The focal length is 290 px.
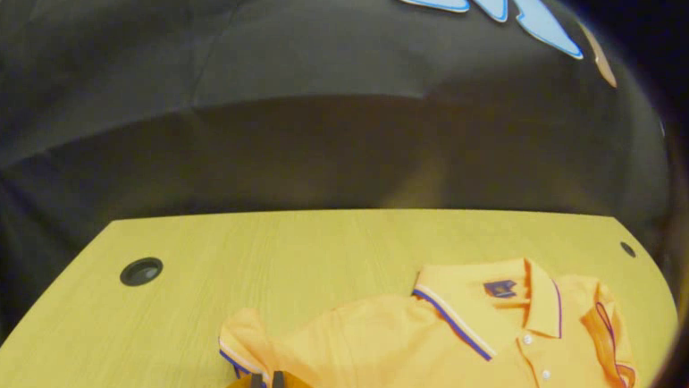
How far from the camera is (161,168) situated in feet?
1.252

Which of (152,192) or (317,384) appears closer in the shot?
(317,384)

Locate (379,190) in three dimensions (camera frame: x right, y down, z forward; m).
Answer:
(0.053, -0.007, 0.433)

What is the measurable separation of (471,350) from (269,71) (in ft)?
1.357

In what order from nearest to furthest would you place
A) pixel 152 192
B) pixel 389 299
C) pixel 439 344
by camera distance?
pixel 439 344 < pixel 389 299 < pixel 152 192

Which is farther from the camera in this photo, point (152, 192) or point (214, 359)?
point (152, 192)

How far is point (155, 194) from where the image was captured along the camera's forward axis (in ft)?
1.310

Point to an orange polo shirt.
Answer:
(426, 368)

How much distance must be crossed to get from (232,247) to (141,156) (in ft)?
0.798

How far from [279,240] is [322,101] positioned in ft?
0.708

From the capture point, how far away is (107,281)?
224 millimetres

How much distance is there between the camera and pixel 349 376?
0.167 m

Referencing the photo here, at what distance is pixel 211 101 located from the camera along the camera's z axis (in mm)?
350

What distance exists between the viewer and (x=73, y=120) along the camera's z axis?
1.044 feet

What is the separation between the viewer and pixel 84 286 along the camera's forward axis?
0.678 ft

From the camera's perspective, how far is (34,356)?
0.316ft

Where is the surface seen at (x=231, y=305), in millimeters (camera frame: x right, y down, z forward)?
(-98, 112, 221)

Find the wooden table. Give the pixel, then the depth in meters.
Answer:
[96, 351], 0.136 meters
